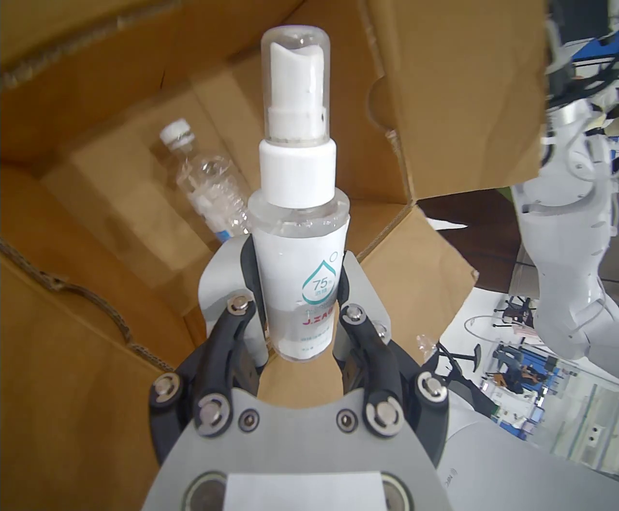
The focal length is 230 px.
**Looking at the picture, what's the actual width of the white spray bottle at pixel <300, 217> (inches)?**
1.4

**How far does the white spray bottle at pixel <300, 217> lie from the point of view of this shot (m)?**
0.088

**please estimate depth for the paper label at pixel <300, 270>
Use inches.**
3.8

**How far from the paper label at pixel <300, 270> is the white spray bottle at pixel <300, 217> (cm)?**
2.2

